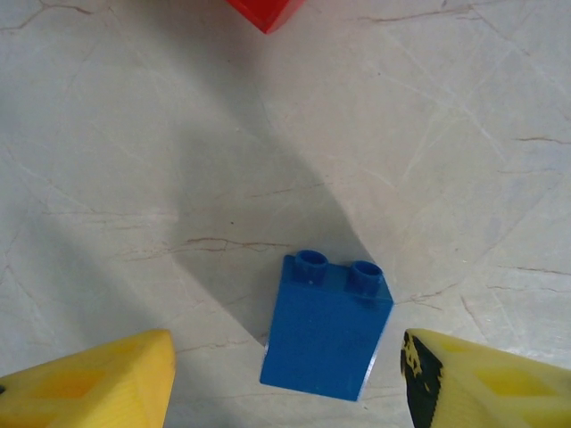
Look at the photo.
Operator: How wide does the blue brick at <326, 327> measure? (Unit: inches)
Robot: 1.2 in
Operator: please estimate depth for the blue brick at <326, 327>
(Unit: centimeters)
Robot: 10.0 cm
